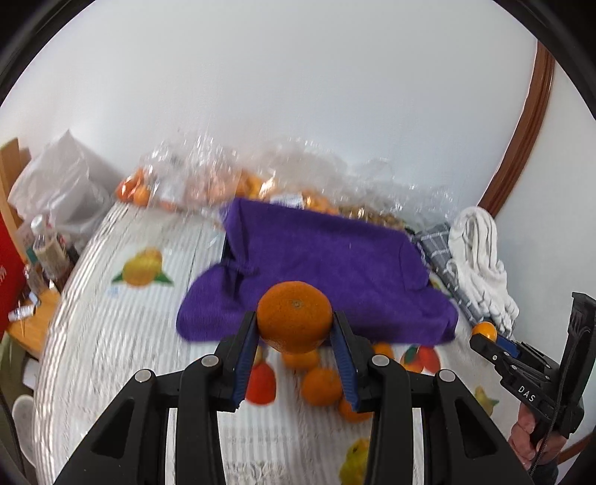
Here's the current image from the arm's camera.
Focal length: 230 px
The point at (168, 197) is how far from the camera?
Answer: The point at (168, 197) sits about 31.0 centimeters away.
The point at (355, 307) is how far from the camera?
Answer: The point at (355, 307) sits about 29.8 centimeters away.
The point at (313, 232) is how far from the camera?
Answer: The point at (313, 232) sits about 38.1 centimeters away.
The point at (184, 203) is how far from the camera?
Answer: The point at (184, 203) sits about 31.8 centimeters away.
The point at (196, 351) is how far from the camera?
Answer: The point at (196, 351) sits about 20.5 centimeters away.
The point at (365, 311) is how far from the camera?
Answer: The point at (365, 311) sits about 29.8 centimeters away.
